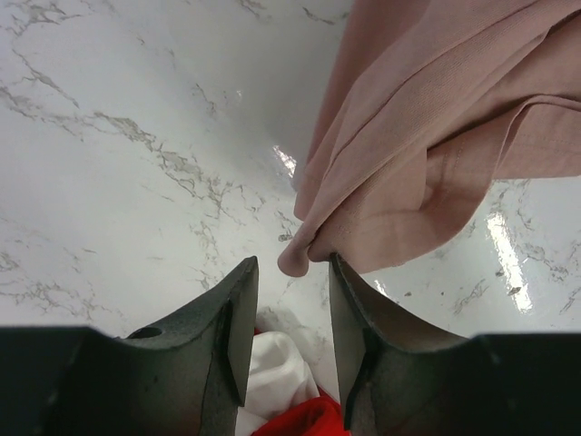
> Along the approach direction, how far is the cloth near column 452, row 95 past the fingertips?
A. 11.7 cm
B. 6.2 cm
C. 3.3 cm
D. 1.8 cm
C
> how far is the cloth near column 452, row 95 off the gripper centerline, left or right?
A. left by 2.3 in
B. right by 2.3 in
B
